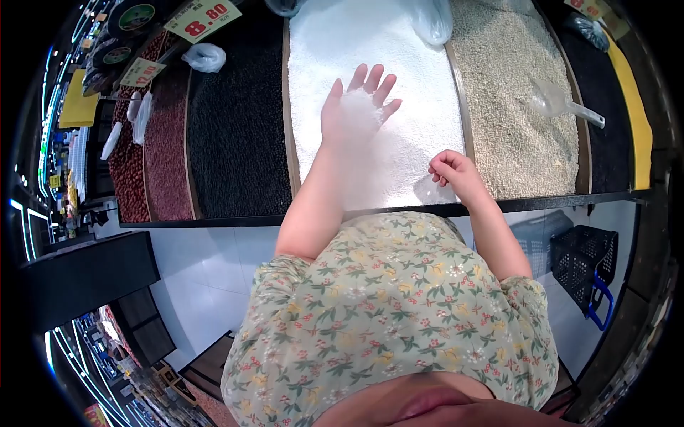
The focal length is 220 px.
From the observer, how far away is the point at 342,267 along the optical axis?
252 millimetres

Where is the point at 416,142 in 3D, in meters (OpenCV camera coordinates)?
(0.137, -0.135, 0.427)

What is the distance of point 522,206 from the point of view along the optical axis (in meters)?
0.417

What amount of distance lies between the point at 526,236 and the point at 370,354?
161.1 centimetres

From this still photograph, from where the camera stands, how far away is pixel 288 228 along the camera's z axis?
1.152 feet

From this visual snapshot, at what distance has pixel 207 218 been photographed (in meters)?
0.635

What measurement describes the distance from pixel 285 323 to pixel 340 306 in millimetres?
60

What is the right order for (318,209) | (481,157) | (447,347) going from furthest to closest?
(481,157) > (318,209) > (447,347)

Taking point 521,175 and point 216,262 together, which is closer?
point 521,175

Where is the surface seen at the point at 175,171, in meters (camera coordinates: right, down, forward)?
(-0.639, -0.134, 0.605)

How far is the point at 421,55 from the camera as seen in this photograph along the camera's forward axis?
364 millimetres

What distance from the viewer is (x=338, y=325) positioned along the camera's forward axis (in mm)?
189

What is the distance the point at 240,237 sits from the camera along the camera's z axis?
1.732 m

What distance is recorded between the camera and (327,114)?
316 mm

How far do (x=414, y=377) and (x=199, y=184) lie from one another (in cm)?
77.2

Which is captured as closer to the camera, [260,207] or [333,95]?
[333,95]

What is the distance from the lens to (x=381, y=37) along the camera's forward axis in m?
0.374

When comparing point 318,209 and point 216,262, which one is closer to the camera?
point 318,209

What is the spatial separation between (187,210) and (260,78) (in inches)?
22.11

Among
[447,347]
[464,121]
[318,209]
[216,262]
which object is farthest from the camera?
[216,262]

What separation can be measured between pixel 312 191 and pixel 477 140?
0.396 metres

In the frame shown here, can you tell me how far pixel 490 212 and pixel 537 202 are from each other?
257mm

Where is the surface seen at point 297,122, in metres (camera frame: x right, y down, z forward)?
(-0.124, -0.202, 0.481)
